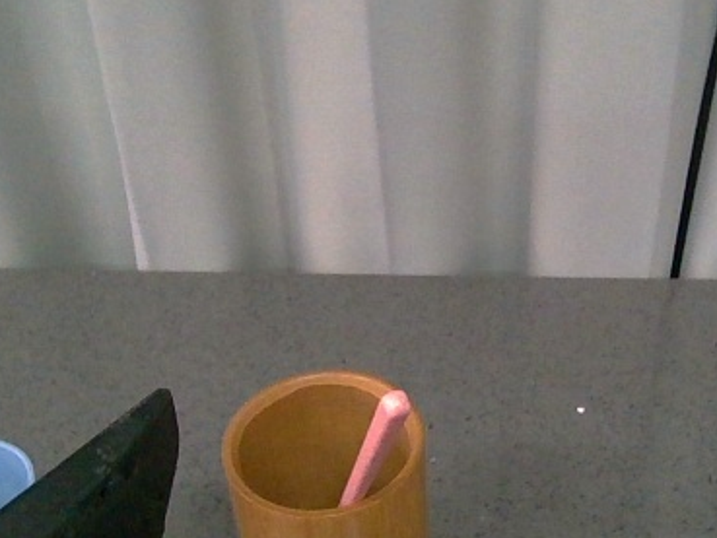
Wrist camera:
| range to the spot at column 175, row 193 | 63.1 centimetres. |
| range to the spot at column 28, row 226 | 68.2 centimetres. |
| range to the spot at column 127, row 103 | 58.3 centimetres. |
